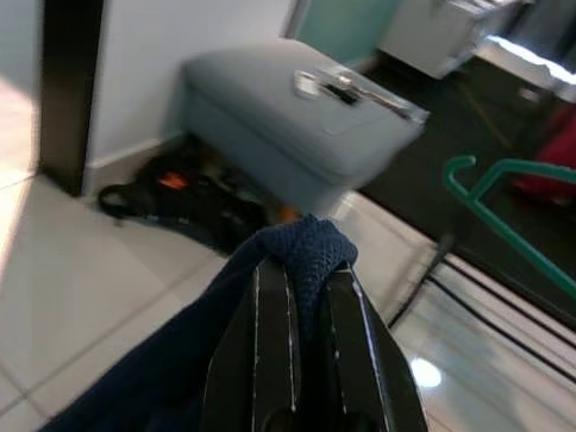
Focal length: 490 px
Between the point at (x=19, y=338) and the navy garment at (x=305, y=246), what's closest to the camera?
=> The navy garment at (x=305, y=246) is the nearer one.
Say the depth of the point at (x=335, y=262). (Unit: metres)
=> Approximately 0.092 m.
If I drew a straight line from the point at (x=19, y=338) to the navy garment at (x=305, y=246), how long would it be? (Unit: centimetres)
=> Around 93.7 cm, point to point.
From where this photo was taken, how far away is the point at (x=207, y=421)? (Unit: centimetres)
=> Its depth is about 6.8 cm.
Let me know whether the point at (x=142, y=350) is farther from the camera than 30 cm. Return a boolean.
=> False
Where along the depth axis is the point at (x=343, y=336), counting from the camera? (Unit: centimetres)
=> Its depth is about 7.8 cm.
